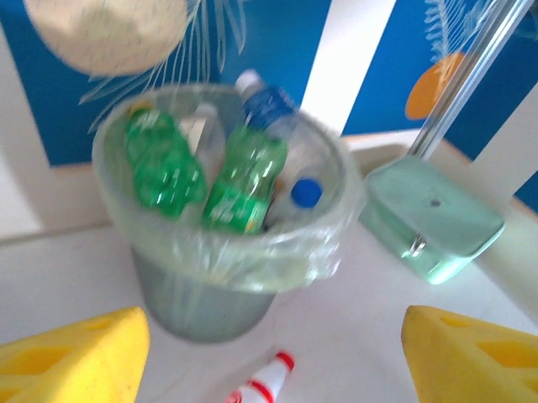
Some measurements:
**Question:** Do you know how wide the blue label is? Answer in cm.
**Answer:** 5.4 centimetres

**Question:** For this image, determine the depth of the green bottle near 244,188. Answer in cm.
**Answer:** 31.6 centimetres

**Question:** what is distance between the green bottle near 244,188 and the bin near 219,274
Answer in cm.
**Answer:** 8.5 centimetres

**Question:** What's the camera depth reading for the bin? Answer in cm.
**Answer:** 27.7 centimetres

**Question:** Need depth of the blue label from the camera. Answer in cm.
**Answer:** 38.8 centimetres

